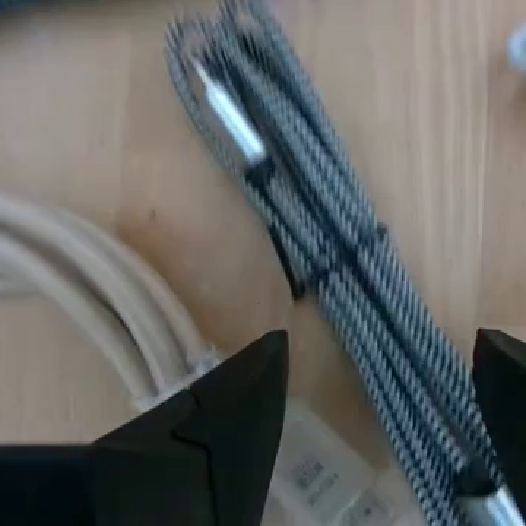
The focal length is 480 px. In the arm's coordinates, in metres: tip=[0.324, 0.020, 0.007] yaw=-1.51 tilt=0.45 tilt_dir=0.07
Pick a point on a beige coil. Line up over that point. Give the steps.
Beige coil: pixel (24, 278)
Spot straight below the gripper: (376, 346)
Error right in the image ≈ -0.080 m
Error up in the image ≈ 0.016 m
Image right, in the arm's axes = (cos(yaw), sin(yaw)) = (cos(-1.51), sin(-1.51)) = (0.061, -0.998)
Image up, in the arm's axes = (-sin(yaw), cos(yaw)) = (0.998, 0.061)
Move = error right × image right + error up × image up = -0.080 × (0.061, -0.998) + 0.016 × (0.998, 0.061) = (0.011, 0.081) m
New position = tip + move = (0.324, 0.020) + (0.011, 0.081) = (0.335, 0.101) m
Length of the move = √(0.011² + 0.081²) = 0.082 m
Lined up before moving (within 0.02 m)? 0.082 ≥ 0.02, so no
